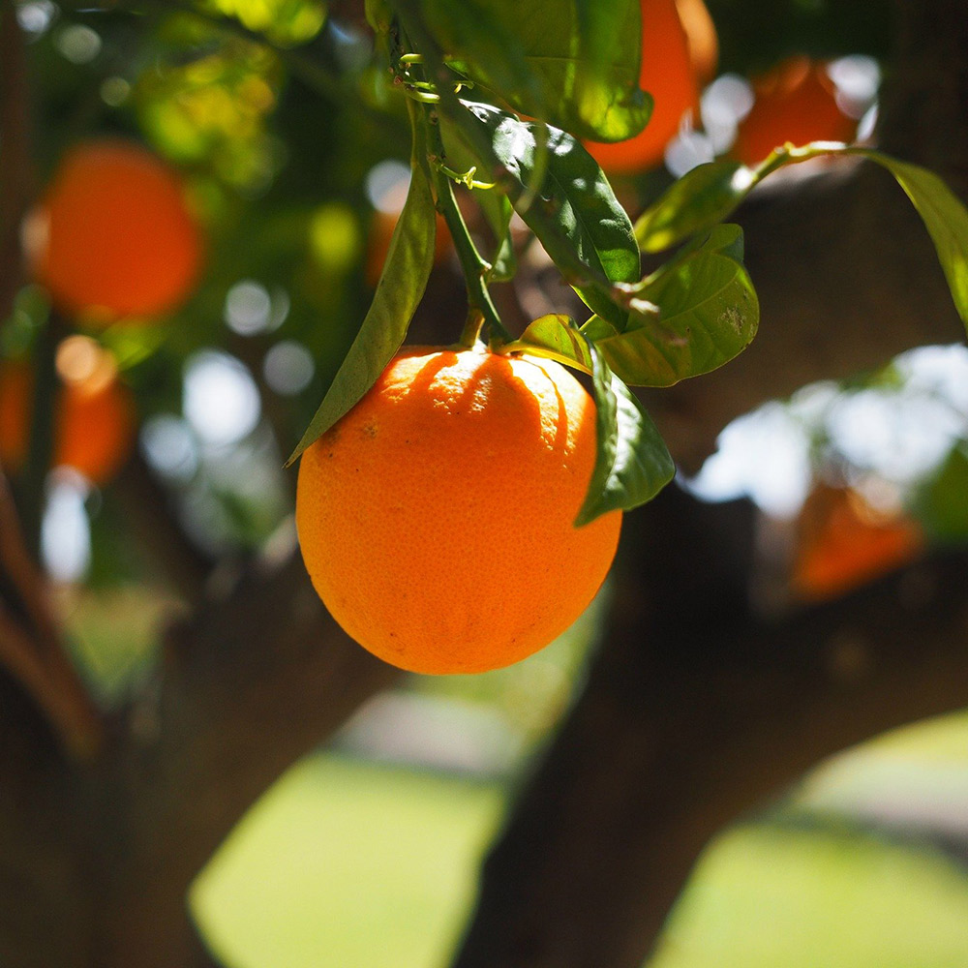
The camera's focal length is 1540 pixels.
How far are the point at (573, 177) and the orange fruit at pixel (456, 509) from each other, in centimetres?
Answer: 7.4 centimetres
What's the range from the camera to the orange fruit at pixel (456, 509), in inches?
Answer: 13.1 inches
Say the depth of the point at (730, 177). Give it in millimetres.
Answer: 379 millimetres
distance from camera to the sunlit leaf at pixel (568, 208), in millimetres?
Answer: 316 millimetres
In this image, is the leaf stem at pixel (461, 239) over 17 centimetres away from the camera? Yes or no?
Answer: Yes
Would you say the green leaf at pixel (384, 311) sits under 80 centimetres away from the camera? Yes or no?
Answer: Yes
